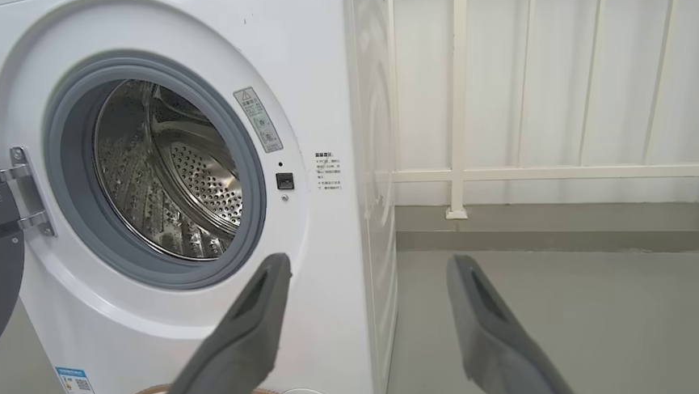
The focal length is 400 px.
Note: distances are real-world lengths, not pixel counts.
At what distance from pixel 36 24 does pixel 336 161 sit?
402 mm

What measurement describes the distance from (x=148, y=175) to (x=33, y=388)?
0.54 meters

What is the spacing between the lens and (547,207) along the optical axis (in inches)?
56.07

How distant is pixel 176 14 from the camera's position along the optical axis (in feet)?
1.54

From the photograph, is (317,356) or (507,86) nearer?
(317,356)

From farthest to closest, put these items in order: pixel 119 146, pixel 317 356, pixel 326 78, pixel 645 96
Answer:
1. pixel 645 96
2. pixel 119 146
3. pixel 317 356
4. pixel 326 78

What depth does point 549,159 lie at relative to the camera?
4.550ft

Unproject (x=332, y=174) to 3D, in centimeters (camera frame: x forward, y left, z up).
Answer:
(47.5, 2.1, 2.6)

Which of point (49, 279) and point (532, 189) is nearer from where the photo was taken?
point (49, 279)

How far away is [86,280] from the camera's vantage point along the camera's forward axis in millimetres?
620

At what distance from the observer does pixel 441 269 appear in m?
1.20

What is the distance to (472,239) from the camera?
4.218 ft

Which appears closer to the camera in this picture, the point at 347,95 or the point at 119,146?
the point at 347,95

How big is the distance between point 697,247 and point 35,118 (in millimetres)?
1618

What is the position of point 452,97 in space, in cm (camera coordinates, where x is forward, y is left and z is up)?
(137.4, -34.4, 33.3)

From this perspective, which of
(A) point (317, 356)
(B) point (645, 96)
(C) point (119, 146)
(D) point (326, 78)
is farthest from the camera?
(B) point (645, 96)

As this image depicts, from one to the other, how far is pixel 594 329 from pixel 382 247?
0.57 metres

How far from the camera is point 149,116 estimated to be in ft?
2.93

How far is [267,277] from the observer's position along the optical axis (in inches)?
3.71

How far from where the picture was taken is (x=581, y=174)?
4.260ft

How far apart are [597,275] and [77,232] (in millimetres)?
1225

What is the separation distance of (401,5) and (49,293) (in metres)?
1.24

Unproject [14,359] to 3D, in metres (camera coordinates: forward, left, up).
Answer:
(0.940, 0.836, -0.403)
